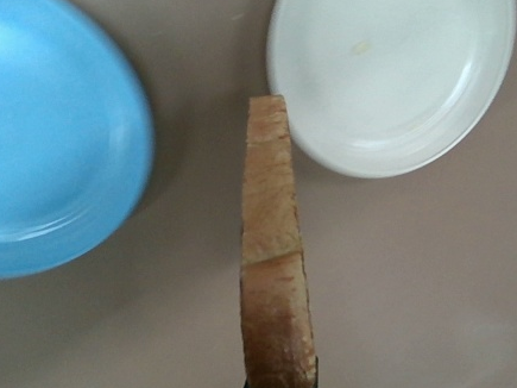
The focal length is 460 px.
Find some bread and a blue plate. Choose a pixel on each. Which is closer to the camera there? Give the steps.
Bread: pixel (276, 323), depth ≈ 11.3 cm
Blue plate: pixel (41, 129), depth ≈ 30.0 cm
Compare the depths: 11.3 < 30.0
Closer to the camera: bread
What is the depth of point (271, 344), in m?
0.114
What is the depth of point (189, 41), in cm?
31.4
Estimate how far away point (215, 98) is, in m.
0.336
